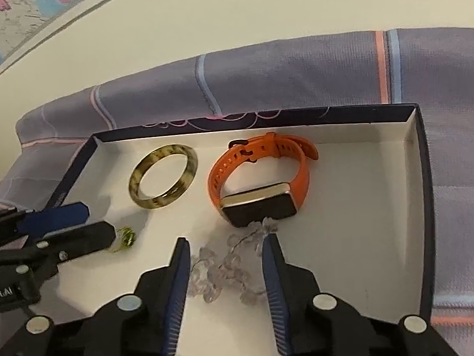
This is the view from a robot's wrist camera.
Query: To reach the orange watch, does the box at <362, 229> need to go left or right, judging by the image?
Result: Left
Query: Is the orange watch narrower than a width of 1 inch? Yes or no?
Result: No
